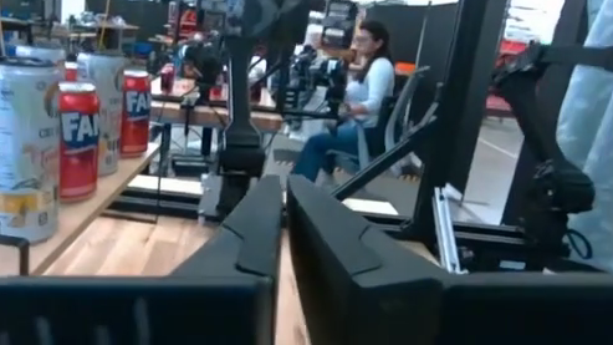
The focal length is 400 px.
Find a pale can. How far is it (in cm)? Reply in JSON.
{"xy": [101, 65], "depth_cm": 48.3}
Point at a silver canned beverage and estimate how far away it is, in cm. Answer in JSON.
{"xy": [20, 79], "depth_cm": 31.0}
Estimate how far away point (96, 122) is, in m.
0.43
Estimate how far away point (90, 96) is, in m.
0.42
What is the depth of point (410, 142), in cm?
72.4
